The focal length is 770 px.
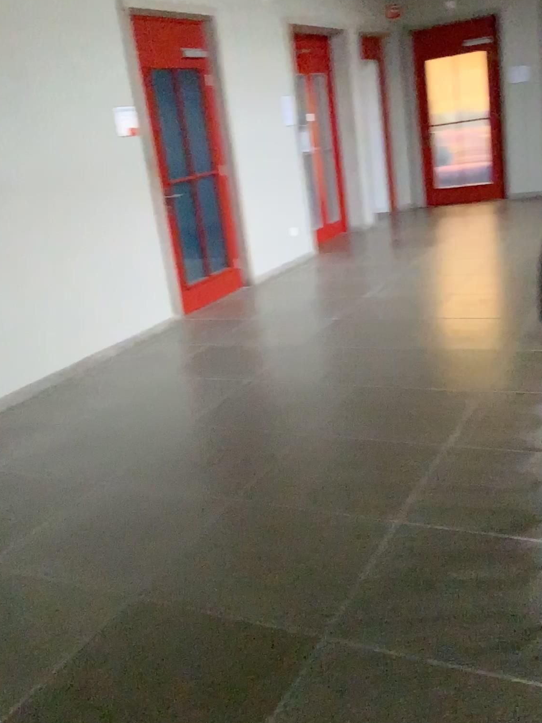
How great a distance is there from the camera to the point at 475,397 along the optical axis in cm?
381

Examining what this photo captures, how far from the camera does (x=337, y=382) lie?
4.29 metres

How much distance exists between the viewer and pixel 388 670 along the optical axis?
205 cm

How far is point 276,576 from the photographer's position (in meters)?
2.53

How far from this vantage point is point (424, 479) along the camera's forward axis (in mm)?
3051

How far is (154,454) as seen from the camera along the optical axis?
144 inches

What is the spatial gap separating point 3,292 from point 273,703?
11.3 ft

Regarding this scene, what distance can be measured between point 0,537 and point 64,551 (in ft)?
1.17

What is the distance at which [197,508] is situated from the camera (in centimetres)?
306

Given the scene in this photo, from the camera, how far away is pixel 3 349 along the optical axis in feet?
15.5

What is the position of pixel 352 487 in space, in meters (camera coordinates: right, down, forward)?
(0.32, 0.50, 3.07)

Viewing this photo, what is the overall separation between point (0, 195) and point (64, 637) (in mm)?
3151

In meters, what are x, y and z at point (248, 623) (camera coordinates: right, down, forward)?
(-0.07, 0.79, 2.32)

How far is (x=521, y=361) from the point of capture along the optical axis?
4201mm

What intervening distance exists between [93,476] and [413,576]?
65.3 inches

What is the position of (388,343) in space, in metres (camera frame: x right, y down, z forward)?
(0.74, -0.12, 4.86)
